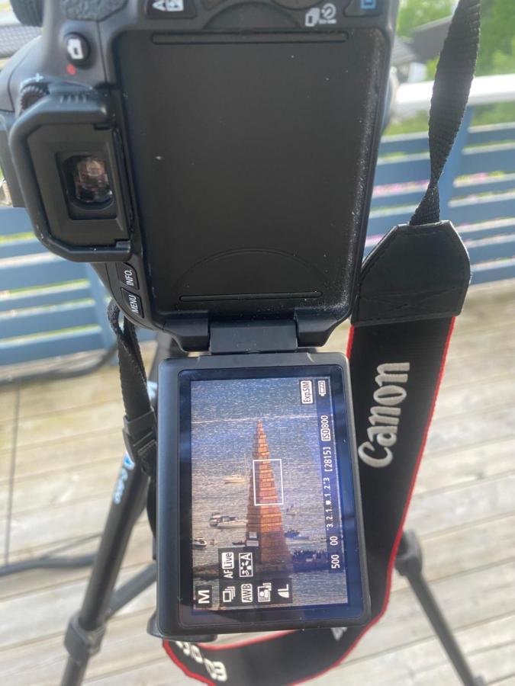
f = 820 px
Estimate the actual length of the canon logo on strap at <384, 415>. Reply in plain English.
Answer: The span of the canon logo on strap at <384, 415> along its longest direction is 39 millimeters.
